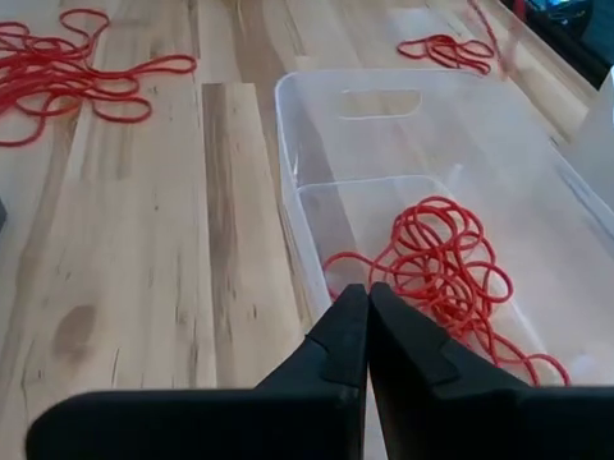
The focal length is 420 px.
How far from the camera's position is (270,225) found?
26.3 cm

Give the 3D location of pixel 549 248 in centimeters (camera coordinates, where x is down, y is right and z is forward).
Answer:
(1.3, 16.5, 27.2)

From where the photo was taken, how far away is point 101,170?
27.9cm

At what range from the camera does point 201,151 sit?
30.1 cm

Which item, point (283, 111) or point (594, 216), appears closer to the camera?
point (283, 111)

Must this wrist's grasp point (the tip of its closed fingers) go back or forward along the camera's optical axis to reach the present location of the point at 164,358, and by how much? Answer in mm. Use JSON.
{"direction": "forward", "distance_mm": 95}

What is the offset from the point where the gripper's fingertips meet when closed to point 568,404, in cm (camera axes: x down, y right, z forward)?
(-0.4, 0.4, -7.6)

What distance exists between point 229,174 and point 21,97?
0.172 metres

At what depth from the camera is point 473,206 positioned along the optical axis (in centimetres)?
29.2

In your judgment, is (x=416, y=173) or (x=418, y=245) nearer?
(x=418, y=245)

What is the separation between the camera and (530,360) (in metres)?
0.214

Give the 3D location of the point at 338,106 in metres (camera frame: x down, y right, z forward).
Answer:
(-0.076, 0.020, 0.254)

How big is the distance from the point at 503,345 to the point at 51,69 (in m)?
0.385

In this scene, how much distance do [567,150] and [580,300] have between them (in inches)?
5.43

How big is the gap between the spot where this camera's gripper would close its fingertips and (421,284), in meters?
0.137

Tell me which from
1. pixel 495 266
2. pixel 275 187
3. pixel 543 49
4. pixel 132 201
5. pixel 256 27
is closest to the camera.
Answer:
pixel 495 266

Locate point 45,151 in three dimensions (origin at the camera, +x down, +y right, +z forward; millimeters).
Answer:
(-52, -174, 285)

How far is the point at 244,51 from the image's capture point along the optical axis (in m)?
0.398

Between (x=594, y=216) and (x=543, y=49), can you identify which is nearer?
(x=594, y=216)

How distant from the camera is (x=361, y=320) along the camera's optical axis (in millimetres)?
79

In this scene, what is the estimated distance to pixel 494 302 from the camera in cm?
23.0

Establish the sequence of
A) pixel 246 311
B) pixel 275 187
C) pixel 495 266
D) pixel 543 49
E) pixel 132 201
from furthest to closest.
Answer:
pixel 543 49
pixel 275 187
pixel 132 201
pixel 495 266
pixel 246 311

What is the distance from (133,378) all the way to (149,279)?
0.180 feet

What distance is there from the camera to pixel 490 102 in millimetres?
385

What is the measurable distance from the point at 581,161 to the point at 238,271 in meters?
0.268

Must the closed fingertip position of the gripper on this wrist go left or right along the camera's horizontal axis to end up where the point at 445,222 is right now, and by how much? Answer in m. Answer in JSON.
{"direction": "right", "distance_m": 0.076}

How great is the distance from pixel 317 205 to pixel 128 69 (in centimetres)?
21.3
